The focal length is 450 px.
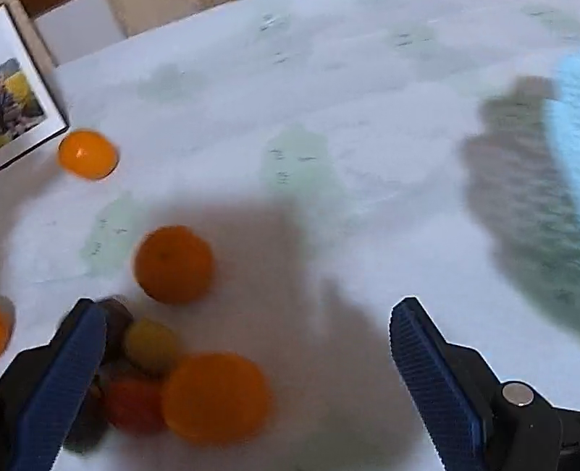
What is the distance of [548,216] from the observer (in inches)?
7.62

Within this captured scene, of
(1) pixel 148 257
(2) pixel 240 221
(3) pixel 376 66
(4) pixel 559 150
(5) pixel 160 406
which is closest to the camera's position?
(4) pixel 559 150

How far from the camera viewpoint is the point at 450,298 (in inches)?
7.23

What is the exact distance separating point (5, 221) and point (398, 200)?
0.985 feet

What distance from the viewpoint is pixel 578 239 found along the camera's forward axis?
0.181 m

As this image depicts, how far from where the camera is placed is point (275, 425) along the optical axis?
0.167 metres

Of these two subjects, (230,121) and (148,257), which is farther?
(230,121)

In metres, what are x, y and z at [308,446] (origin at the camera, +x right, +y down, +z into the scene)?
(0.009, 0.082, 0.158)

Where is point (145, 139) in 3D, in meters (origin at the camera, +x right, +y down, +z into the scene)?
(-0.111, -0.073, 0.327)

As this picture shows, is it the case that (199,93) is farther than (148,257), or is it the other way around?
(199,93)

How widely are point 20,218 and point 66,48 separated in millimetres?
543

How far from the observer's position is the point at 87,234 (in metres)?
0.273

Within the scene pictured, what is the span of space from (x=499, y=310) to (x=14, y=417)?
17.5 centimetres

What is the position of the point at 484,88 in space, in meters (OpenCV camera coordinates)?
(0.133, -0.094, 0.267)

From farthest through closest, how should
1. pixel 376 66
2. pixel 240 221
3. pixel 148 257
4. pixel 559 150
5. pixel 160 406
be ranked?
pixel 376 66 > pixel 240 221 > pixel 148 257 > pixel 160 406 > pixel 559 150

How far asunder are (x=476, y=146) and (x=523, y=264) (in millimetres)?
83

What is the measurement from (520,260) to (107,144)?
0.922 ft

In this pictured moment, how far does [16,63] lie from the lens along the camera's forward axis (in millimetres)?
339

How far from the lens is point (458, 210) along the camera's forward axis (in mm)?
212

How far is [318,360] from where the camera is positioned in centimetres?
18.2

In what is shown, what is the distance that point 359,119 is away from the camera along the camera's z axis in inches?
10.96

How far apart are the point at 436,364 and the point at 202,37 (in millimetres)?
412

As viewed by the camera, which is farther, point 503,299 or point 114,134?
point 114,134
